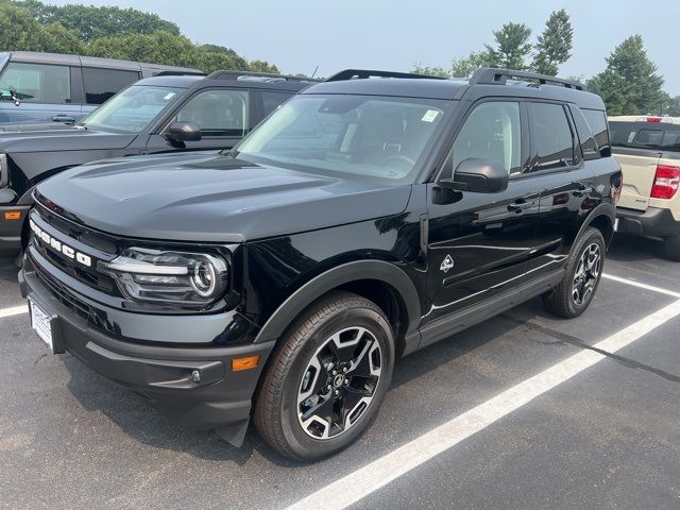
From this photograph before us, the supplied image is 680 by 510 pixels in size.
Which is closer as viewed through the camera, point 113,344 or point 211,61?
point 113,344

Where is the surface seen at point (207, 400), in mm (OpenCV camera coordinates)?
(-534, 585, 2252)

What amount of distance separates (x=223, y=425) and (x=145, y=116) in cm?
417

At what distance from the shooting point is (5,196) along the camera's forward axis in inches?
175

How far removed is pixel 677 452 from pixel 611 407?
1.55 feet

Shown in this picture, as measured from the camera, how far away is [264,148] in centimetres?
367

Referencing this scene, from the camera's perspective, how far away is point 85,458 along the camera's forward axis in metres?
2.64

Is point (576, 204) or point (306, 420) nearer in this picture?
point (306, 420)

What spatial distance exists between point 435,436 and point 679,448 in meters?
1.34

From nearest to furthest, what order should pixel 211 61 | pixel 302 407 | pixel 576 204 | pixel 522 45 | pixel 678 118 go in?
pixel 302 407
pixel 576 204
pixel 678 118
pixel 211 61
pixel 522 45

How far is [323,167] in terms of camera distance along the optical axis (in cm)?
324

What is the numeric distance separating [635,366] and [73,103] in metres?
8.27

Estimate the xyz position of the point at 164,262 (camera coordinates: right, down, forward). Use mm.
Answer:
(-692, 31, 2195)

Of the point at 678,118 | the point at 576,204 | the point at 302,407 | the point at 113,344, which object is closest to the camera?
the point at 113,344

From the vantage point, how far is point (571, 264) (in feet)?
14.8

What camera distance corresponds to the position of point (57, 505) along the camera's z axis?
7.66 feet

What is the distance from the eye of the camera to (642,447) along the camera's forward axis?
3.03 meters

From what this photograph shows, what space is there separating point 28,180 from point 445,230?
3.48 meters

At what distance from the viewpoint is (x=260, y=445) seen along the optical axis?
9.27 ft

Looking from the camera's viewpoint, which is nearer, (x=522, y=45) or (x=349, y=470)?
(x=349, y=470)

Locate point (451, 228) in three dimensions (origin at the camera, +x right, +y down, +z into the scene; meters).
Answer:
(0.61, -0.14, 3.07)

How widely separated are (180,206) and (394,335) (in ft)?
4.52

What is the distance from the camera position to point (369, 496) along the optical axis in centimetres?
252
